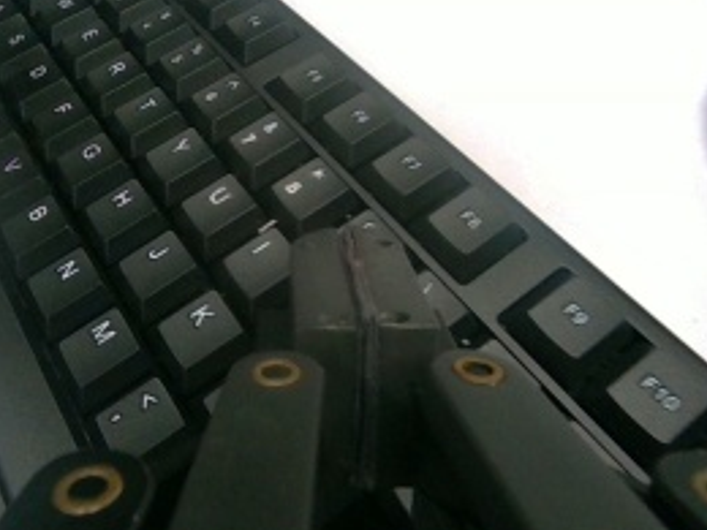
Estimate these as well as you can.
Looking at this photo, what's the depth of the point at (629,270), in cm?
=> I'd estimate 15.1 centimeters.
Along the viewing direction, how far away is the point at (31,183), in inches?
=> Its depth is about 5.5 inches.
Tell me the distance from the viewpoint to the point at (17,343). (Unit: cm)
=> I'd estimate 11.9 centimeters.
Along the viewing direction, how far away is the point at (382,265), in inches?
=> Looks like 3.6 inches.
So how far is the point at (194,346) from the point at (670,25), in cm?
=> About 17.8 centimeters.
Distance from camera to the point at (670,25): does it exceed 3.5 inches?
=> yes
